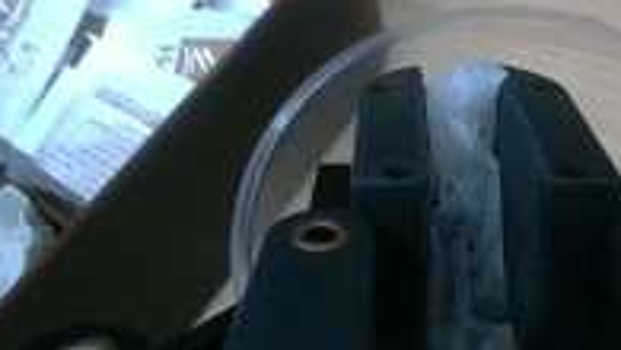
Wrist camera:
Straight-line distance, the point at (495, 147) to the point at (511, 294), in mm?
24 mm
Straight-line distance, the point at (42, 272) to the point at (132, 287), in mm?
28 mm
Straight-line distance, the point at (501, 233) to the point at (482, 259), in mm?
4 mm
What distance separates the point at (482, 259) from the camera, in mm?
91 mm
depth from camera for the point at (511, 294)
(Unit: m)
0.088 m
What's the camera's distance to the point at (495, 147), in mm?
102 mm
